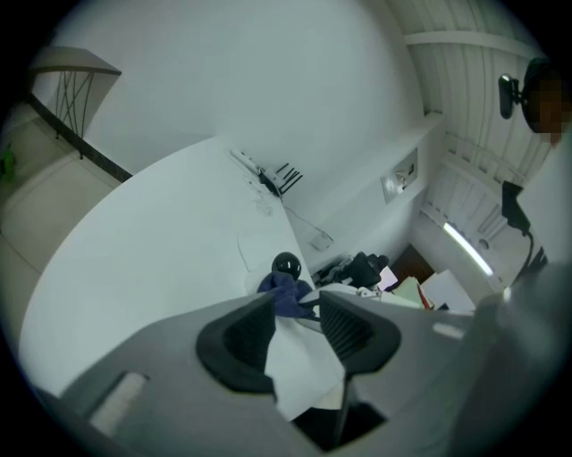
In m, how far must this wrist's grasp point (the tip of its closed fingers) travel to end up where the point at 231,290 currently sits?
0.172

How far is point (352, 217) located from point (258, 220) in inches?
45.82

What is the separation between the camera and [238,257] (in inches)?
11.44

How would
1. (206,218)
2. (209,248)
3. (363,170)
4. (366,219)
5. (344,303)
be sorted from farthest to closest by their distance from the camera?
(366,219)
(363,170)
(206,218)
(209,248)
(344,303)

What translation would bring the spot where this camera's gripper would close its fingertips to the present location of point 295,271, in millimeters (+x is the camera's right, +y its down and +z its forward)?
(1, 27, 124)

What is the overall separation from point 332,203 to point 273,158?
660 millimetres

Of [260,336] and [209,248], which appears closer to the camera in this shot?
[260,336]

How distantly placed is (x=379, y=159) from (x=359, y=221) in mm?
696

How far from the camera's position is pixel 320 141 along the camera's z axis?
949mm

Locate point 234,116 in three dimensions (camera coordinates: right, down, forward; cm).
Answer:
(-36.7, -73.1, 70.2)

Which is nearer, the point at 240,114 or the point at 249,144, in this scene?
the point at 240,114

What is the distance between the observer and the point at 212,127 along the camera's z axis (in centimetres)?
70.1

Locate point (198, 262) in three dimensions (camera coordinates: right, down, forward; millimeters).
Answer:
(-159, 62, 204)

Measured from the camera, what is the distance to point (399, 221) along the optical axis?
6.694 ft

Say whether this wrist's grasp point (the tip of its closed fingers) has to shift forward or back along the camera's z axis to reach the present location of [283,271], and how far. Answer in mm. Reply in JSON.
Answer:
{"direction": "forward", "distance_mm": 117}

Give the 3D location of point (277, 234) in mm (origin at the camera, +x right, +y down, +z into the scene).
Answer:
(-51, 28, 531)

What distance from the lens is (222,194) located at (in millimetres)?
395

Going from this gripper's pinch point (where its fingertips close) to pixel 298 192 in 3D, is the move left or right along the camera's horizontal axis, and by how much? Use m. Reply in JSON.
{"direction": "right", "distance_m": 0.067}

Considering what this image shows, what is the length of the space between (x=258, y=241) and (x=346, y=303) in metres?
0.344

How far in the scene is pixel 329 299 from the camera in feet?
0.307

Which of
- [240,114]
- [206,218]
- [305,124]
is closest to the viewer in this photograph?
[206,218]

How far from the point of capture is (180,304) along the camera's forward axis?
0.138 meters

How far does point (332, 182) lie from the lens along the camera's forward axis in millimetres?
1201

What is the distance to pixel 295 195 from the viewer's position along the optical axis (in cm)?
117.1

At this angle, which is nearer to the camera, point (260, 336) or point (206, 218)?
point (260, 336)

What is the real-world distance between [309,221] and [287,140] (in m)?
0.719

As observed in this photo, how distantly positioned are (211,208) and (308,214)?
3.215 ft
